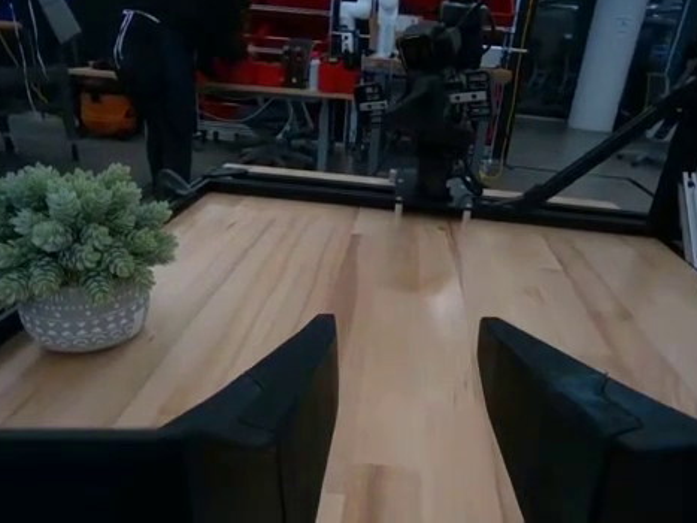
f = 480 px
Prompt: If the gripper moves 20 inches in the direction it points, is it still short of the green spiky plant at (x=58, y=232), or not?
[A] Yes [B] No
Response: B

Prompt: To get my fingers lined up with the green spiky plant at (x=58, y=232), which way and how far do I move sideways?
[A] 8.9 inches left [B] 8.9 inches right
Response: A

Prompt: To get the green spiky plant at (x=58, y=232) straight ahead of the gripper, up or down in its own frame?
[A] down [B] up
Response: A

